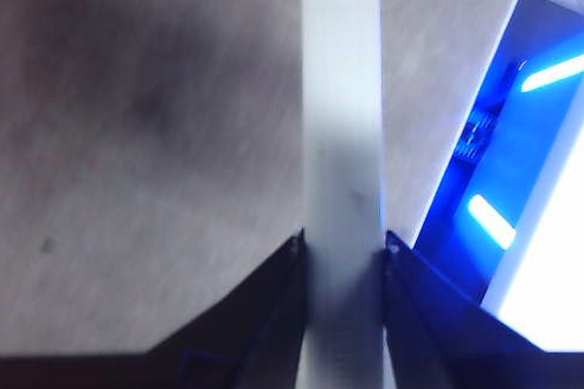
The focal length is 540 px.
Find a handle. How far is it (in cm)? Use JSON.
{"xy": [341, 93], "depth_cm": 11.4}
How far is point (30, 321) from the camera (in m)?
0.245
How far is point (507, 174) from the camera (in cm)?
75.6
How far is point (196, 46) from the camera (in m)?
0.241
